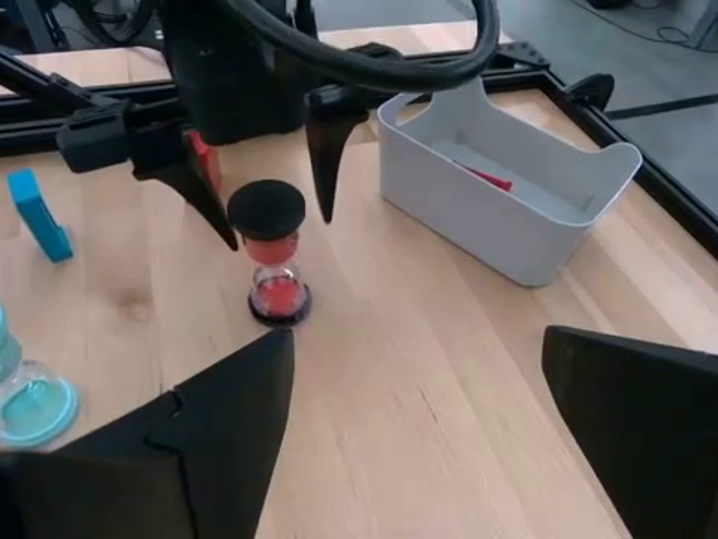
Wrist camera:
To find the red-sand timer in the image after spotting the blue charger block at (47, 231), should I look left or right? Answer: Right
If the camera were centred on the red-sand timer and should pan to centre the blue charger block at (47, 231), which pan direction would be an error, right or left? Answer: Right
